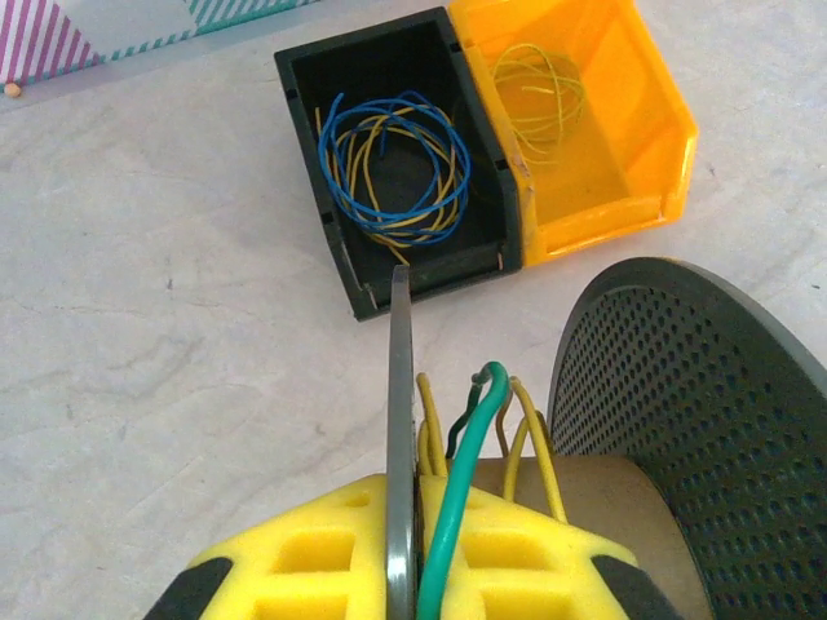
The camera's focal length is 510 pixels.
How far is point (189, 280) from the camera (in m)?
0.382
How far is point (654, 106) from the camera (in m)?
0.339
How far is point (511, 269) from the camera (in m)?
0.348
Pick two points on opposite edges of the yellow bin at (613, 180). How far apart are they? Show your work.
Actual span ≈ 12.2 cm
Opposite edges: (496, 132), (670, 79)
Span in the image = sqrt((670 - 496)^2 + (132 - 79)^2) = 182 px
